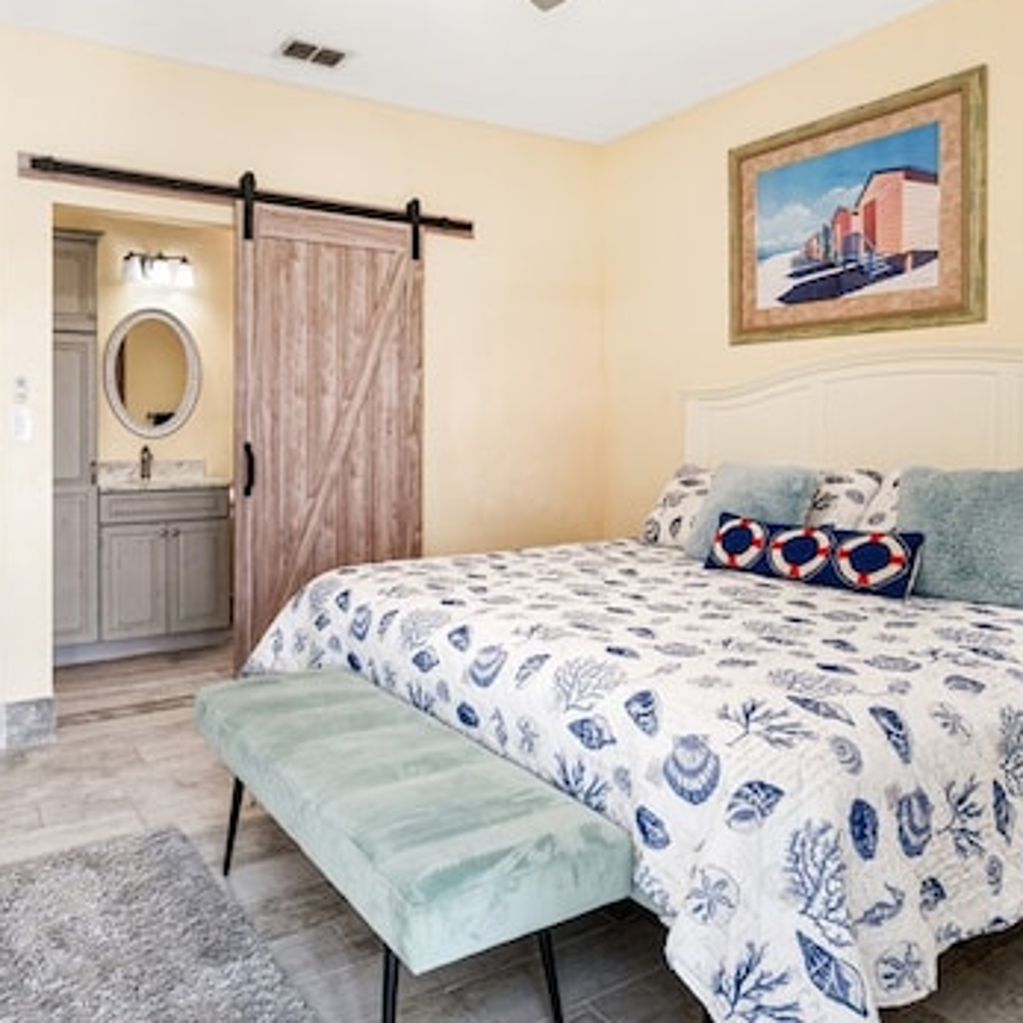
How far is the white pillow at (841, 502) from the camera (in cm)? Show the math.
Opposite edges: (808, 521), (884, 474)
Actual size ≈ 31.7 cm
Size in the image = √((884 - 808)² + (521 - 474)²) = 89 px
Focal length ≈ 850 px
Distance = focal length · actual size / size in the image = 850 · 31.7 / 89 = 302.8 cm
